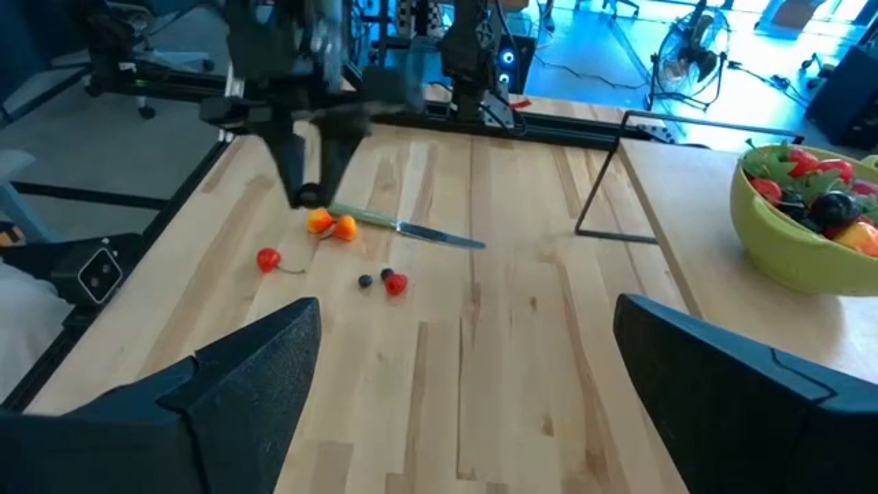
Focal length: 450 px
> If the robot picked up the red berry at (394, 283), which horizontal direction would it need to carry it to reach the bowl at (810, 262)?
Right.
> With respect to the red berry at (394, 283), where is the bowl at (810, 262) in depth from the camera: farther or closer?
Closer.
